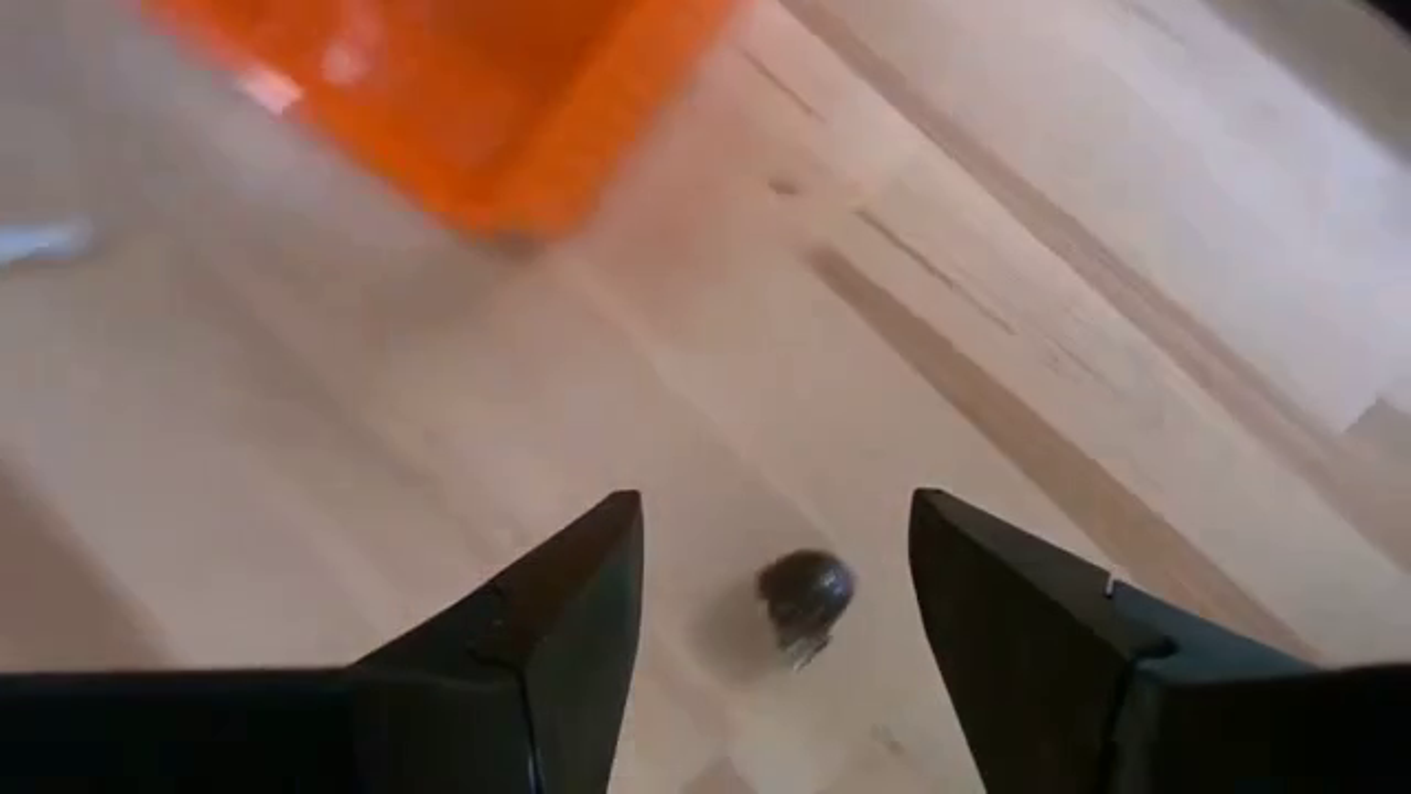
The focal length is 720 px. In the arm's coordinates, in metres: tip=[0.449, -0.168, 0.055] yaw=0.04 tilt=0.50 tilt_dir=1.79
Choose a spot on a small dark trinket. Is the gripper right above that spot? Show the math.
Small dark trinket: at (805, 594)
Going straight down, the gripper lands at: (788, 507)
Offset right in the picture ~ 0.003 m
Offset up in the picture ~ -0.020 m
Picture right, in the arm's axes = (cos(yaw), sin(yaw)) = (cos(0.04), sin(0.04)) = (0.999, 0.040)
Picture up, in the arm's axes = (-sin(yaw), cos(yaw)) = (-0.040, 0.999)
Move = offset right * picture right + offset up * picture up = 0.003 * (0.999, 0.040) + (-0.020) * (-0.040, 0.999) = (0.004, -0.020) m
Goal = tip + move = (0.449, -0.168) + (0.004, -0.020) = (0.453, -0.188) m
Length of the move = sqrt(0.004**2 + (-0.020)**2) = 0.02040 m
Lined up (within 0.02 m)? 0.02040 >= 0.02, so no
